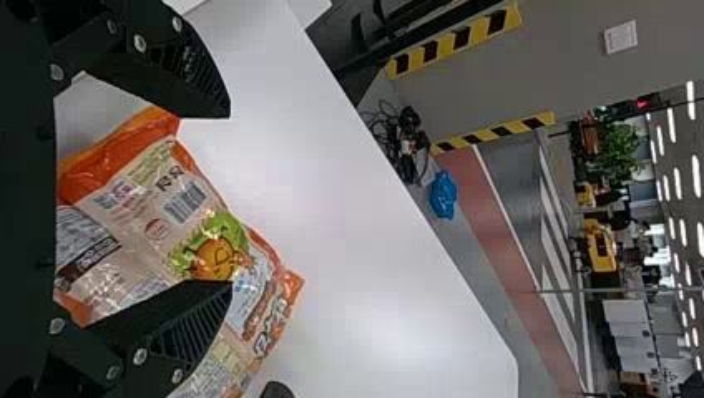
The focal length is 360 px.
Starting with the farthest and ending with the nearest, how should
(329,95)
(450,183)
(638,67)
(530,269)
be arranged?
(530,269), (450,183), (638,67), (329,95)

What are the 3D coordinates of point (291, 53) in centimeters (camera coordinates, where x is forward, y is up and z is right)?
(46.4, 18.6, -8.5)

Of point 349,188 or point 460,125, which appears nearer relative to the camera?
point 349,188

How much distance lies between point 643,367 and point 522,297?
544.4cm

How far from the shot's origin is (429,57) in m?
2.10

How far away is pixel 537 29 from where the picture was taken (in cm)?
183.6

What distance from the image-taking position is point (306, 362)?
0.41m

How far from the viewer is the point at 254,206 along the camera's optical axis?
1.274 ft

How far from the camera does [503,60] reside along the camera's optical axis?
6.509 feet

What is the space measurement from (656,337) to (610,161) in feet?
12.50

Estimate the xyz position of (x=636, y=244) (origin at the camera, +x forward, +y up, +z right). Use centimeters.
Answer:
(912.3, -120.7, 712.3)

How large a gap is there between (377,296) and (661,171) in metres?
10.08

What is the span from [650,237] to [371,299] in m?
11.23

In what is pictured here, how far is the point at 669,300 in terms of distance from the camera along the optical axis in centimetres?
738.7

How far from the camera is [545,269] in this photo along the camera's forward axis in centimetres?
516.0

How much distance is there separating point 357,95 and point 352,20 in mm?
473

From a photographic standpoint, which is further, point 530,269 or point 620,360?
point 620,360

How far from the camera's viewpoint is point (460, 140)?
237.9 cm

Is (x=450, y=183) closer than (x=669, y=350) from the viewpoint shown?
Yes

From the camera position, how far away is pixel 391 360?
0.54 m

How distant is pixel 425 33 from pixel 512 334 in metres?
3.03

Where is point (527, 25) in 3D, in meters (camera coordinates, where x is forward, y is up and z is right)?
(1.843, 0.886, 0.872)

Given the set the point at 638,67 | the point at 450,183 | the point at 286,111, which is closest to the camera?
the point at 286,111
